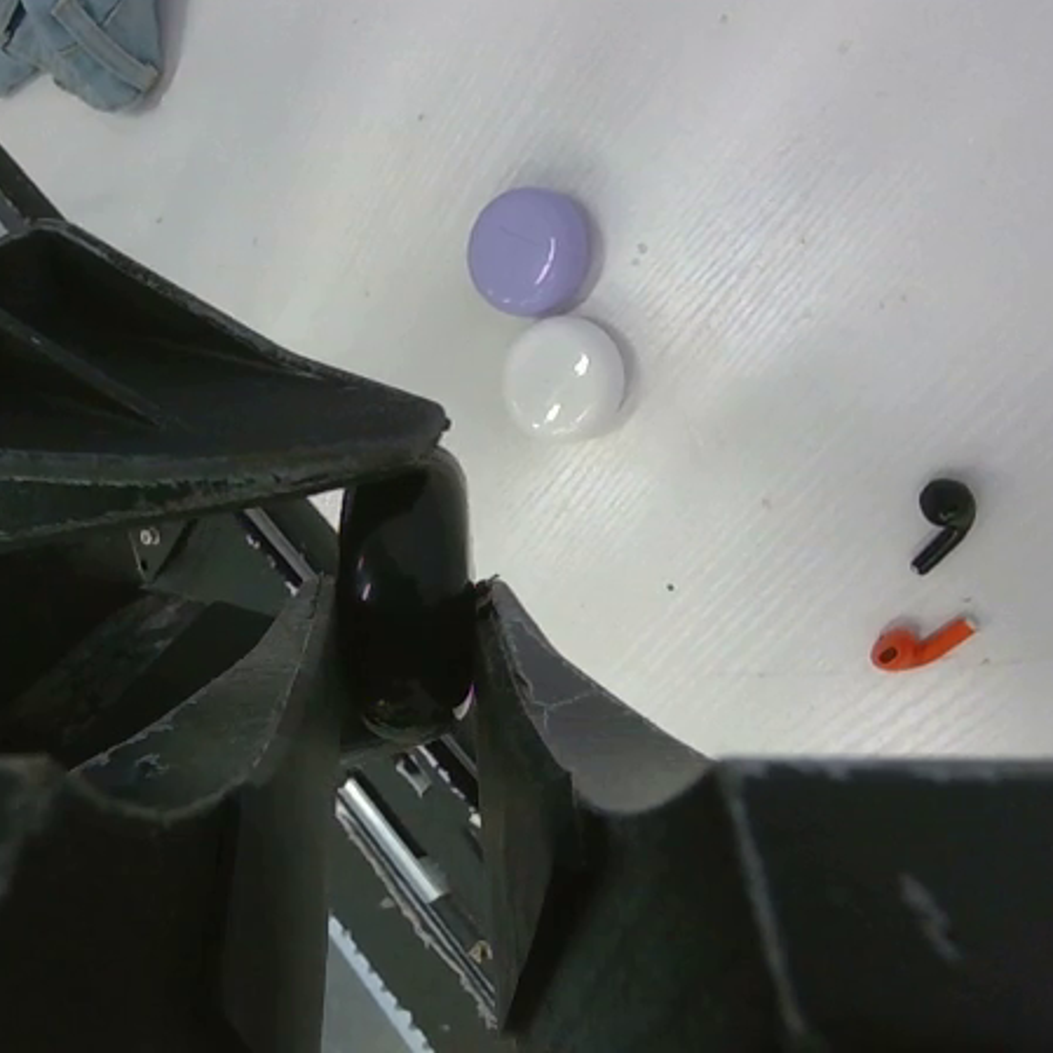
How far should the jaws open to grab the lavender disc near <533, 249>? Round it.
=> Around 5 centimetres
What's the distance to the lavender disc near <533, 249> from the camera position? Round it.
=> Around 35 centimetres
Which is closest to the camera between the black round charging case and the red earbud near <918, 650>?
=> The black round charging case
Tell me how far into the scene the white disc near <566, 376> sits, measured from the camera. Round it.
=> Around 35 centimetres
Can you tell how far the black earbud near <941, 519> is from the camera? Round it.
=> Around 29 centimetres
